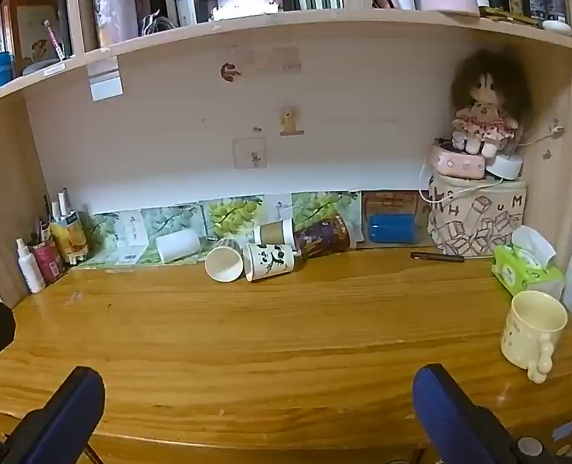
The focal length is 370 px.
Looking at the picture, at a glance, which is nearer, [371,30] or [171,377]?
[171,377]

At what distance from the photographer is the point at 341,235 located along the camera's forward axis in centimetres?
74.8

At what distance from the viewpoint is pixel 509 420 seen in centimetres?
36.3

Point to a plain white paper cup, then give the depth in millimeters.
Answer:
(224,264), 722 millimeters

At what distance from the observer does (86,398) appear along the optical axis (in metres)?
0.087

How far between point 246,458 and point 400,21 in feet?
1.932

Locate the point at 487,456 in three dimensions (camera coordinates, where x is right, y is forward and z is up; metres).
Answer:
(0.048, 0.065, -0.051)

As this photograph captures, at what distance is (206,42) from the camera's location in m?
0.697

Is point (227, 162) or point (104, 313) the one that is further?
point (227, 162)

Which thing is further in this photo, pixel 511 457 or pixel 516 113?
pixel 516 113

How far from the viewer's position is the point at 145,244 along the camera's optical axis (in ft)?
2.968

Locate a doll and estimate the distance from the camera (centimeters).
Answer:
[484,111], 64.4 centimeters

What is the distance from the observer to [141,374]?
495mm

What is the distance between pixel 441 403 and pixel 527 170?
2.455ft

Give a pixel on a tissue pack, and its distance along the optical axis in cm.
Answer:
(526, 270), 54.5 cm

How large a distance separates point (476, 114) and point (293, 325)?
0.547 meters

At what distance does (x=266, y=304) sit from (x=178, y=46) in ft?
1.858

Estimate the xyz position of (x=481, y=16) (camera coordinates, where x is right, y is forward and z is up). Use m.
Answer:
(0.277, 0.402, 0.306)

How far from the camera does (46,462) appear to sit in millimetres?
62

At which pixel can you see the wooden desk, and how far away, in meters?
(254, 336), 0.566 meters

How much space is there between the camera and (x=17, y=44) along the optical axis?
0.546m
